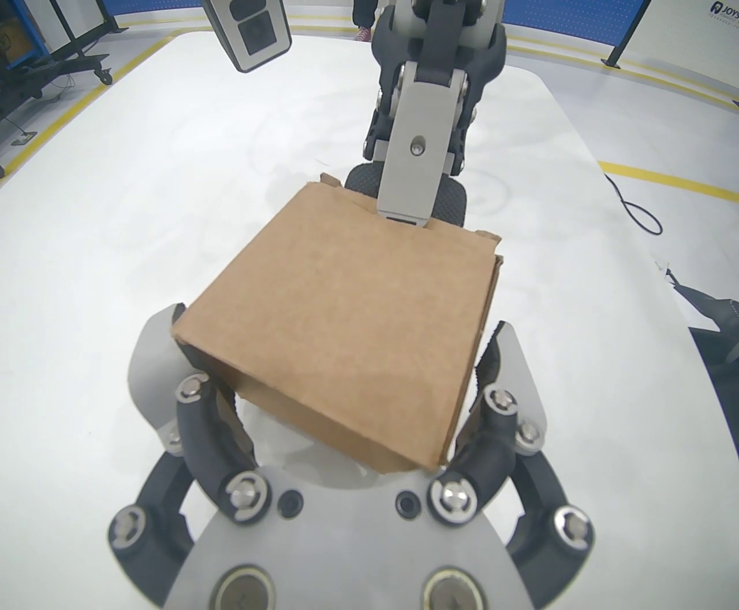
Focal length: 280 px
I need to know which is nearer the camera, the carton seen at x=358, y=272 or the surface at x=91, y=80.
It looks like the carton seen at x=358, y=272 is nearer.
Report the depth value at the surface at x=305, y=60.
It's about 37.5 centimeters away.
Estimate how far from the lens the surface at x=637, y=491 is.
Looks like 13.6 centimeters.
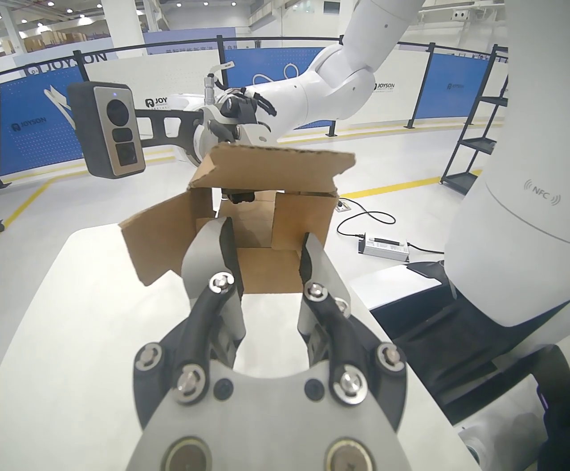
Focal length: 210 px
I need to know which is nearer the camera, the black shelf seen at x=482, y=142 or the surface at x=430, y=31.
It looks like the black shelf seen at x=482, y=142 is nearer.
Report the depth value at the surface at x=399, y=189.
It's about 192.2 centimeters away.
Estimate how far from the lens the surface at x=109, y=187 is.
Looks like 216.4 centimeters.
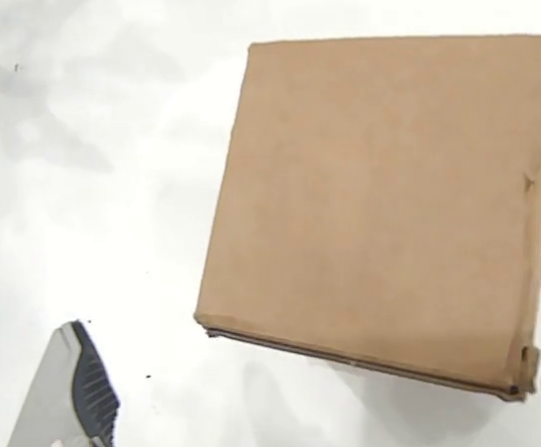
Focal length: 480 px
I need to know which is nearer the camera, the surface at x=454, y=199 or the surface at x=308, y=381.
It looks like the surface at x=454, y=199 is nearer.
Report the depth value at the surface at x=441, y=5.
It's about 20.6 centimeters away.
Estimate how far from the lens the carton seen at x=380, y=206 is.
Looks like 11.5 centimeters.
